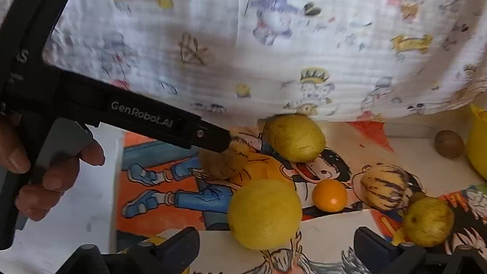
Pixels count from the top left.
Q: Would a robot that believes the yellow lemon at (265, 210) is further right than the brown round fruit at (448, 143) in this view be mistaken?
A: yes
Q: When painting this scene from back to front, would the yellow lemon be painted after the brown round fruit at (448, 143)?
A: yes
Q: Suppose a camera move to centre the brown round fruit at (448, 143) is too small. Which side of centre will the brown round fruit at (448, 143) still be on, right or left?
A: right
